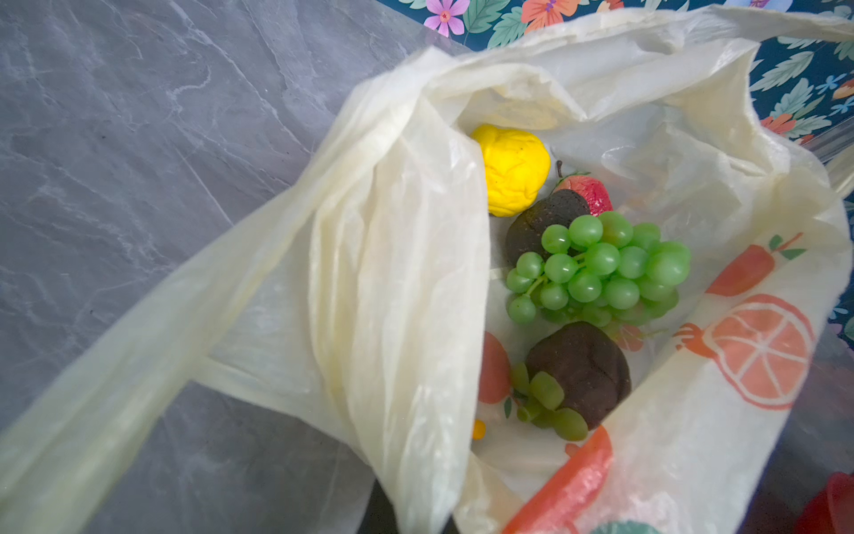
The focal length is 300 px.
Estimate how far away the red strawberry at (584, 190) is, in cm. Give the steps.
Real size ≈ 3.9 cm
Edges: (565, 178), (612, 208)
Apparent size = √((612 − 565)² + (208 − 178)²) = 56 px
Depth = focal length × real size / apparent size = 300 × 3.9 / 56 = 20.9 cm
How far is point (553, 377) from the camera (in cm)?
16.9
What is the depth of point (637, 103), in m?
0.158
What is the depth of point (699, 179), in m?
0.188
